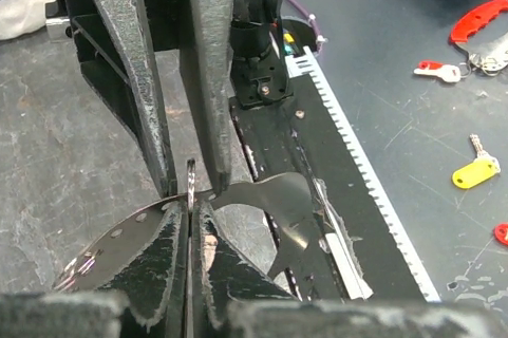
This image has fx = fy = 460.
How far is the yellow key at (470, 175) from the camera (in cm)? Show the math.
Real span: about 5.1 cm
Edges: (455, 184), (494, 161)
Apparent span = sqrt((494 - 455)^2 + (184 - 161)^2) = 45 px
Depth = focal length * real span / apparent span = 460 * 5.1 / 45 = 52.1 cm
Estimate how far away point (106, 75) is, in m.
0.181
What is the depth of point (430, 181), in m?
0.495
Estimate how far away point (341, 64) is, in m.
0.601
